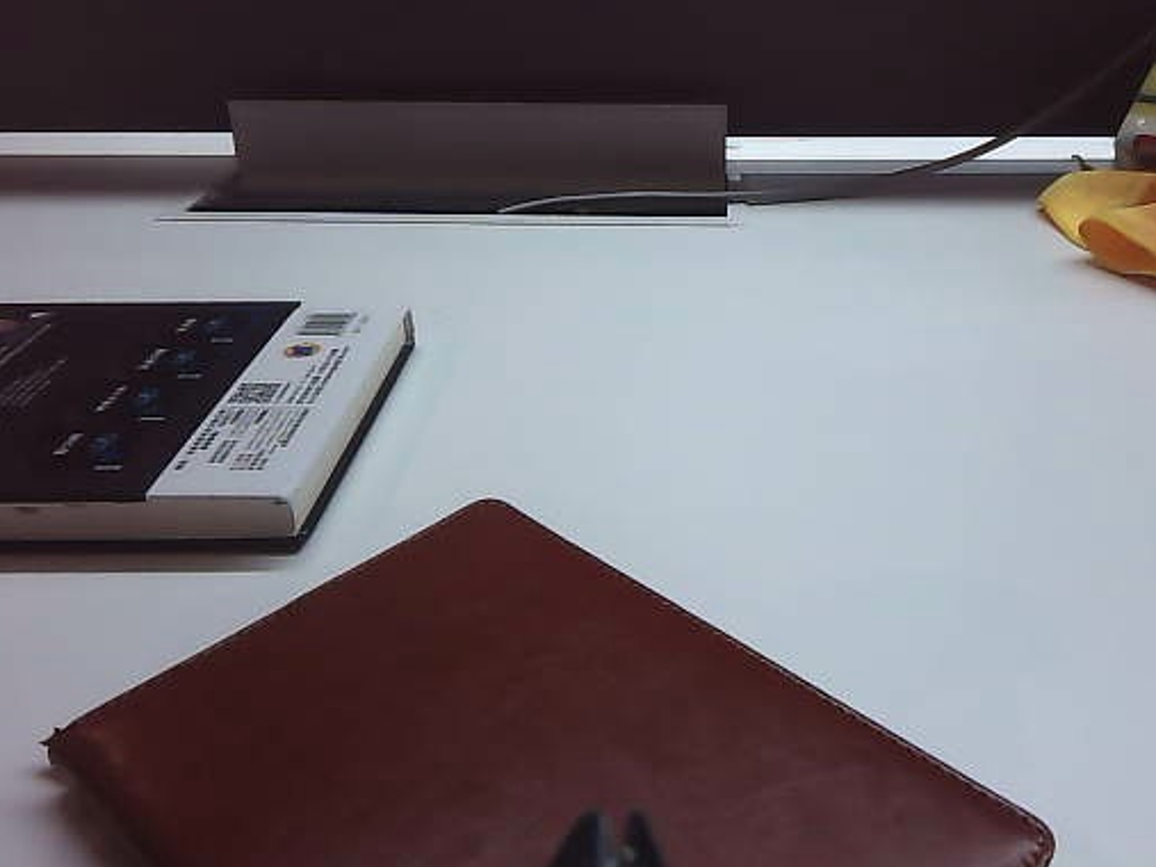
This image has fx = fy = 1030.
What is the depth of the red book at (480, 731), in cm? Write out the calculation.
Physical size ≈ 22.5 cm
Endpoints: (58, 731), (888, 731)
Size in pixels = 888 - 58 = 830 px
Depth = focal length × physical size / size in pixels = 1030 × 22.5 / 830 = 27.9 cm
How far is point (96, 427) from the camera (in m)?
0.42
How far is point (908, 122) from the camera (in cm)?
77.8
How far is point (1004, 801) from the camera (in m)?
0.26
